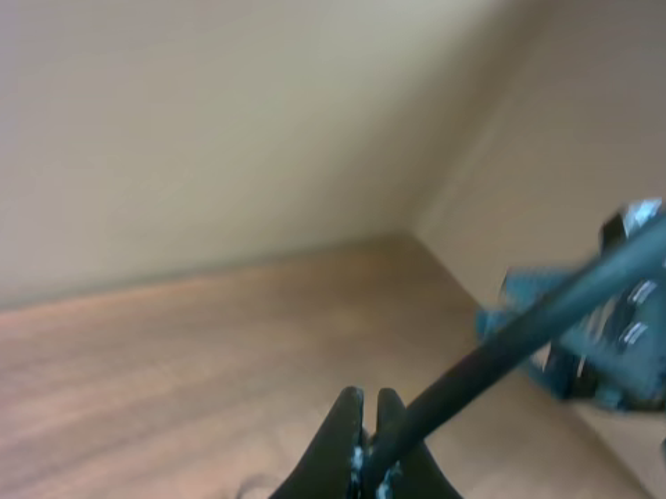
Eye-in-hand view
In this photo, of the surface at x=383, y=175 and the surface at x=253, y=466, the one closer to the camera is the surface at x=253, y=466.
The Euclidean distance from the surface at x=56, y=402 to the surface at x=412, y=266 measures 694 mm.
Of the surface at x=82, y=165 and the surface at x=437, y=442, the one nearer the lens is the surface at x=82, y=165.
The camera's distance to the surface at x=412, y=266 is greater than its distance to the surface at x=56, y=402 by 462 mm.
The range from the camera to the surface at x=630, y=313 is 202 mm.
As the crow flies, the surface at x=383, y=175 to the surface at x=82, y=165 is 516 mm.
